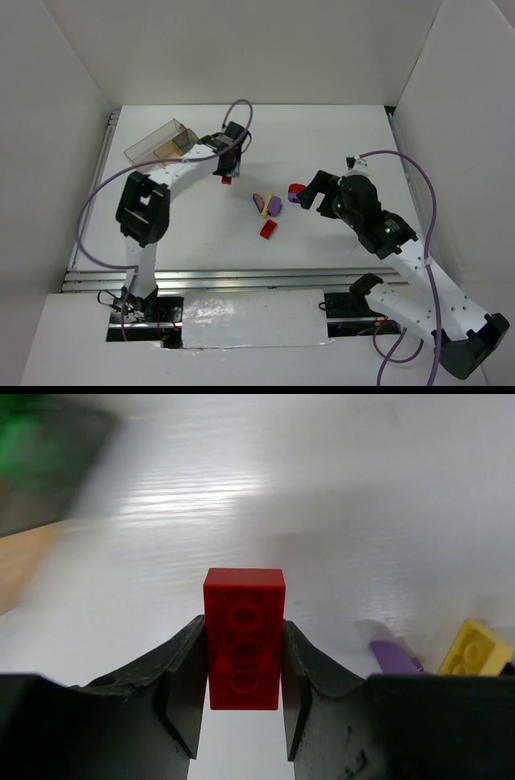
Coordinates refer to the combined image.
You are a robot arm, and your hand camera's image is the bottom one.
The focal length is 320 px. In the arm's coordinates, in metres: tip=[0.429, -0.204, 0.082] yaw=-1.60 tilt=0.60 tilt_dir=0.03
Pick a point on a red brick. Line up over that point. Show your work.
Red brick: pixel (244, 643)
Going straight down, the gripper lands at: (244, 625)
Offset right in the image ≈ 0.002 m
Offset up in the image ≈ 0.000 m
Image right, in the arm's axes = (cos(yaw), sin(yaw)) = (cos(-1.60), sin(-1.60)) = (-0.029, -1.000)
Image up, in the arm's axes = (-sin(yaw), cos(yaw)) = (1.000, -0.029)
Move = offset right × image right + offset up × image up = 0.002 × (-0.029, -1.000) + 0.000 × (1.000, -0.029) = (0.000, -0.002) m
Goal = tip + move = (0.429, -0.204) + (0.000, -0.002) = (0.429, -0.206) m
Length of the move = √(0.000² + (-0.002)²) = 0.002 m
Lined up already (within 0.02 m)? 0.002 < 0.02, so yes
